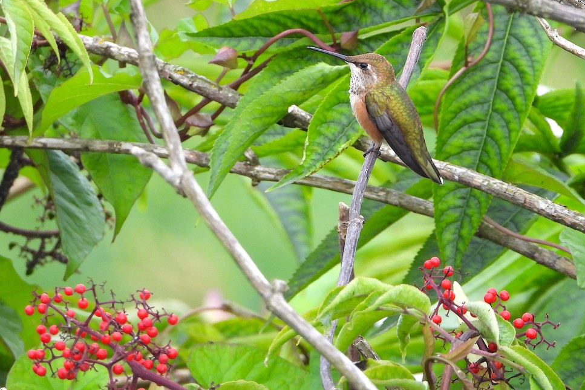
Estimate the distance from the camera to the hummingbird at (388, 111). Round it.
The distance between the camera and the hummingbird at (388, 111) comes out to 51 cm.
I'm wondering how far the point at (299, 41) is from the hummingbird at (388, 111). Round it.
The distance of the hummingbird at (388, 111) from the point at (299, 41) is about 6 cm.
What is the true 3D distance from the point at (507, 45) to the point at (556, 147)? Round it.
The point at (507, 45) and the point at (556, 147) are 7 cm apart.
